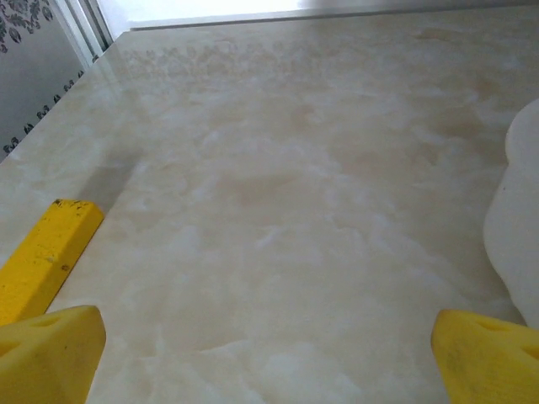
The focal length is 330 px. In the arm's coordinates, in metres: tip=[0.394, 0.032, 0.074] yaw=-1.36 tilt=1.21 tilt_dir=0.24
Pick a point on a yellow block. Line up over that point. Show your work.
Yellow block: pixel (42, 252)
Where the gripper would land: (277, 385)
Gap right in the picture ≈ -0.127 m
Gap up in the picture ≈ 0.064 m
Picture right, in the arm's axes = (cos(yaw), sin(yaw)) = (cos(-1.36), sin(-1.36)) = (0.209, -0.978)
Picture up, in the arm's axes = (-sin(yaw), cos(yaw)) = (0.978, 0.209)
Move = gap right × picture right + gap up × picture up = -0.127 × (0.209, -0.978) + 0.064 × (0.978, 0.209) = (0.036, 0.138) m
Goal = tip + move = (0.394, 0.032) + (0.036, 0.138) = (0.430, 0.170) m
Distance to move = √(0.036² + 0.138²) = 0.143 m
Lined up before the move (within 0.02 m)? 0.143 ≥ 0.02, so no
